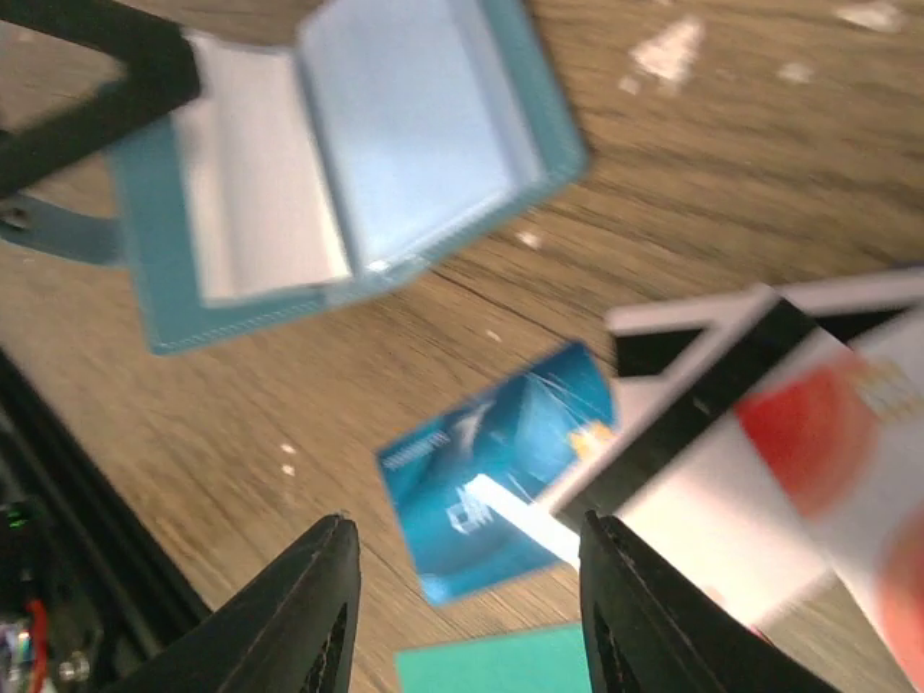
[INFO] remaining stroke from the jaw tips to the teal card: 3.5 cm
[INFO] the card holder @ (425, 129) fingertip range: 12.4 cm
[INFO] TCP lateral offset to the teal card: 2.2 cm right
[INFO] Vertical direction from the gripper axis to the teal card in wrist view: down
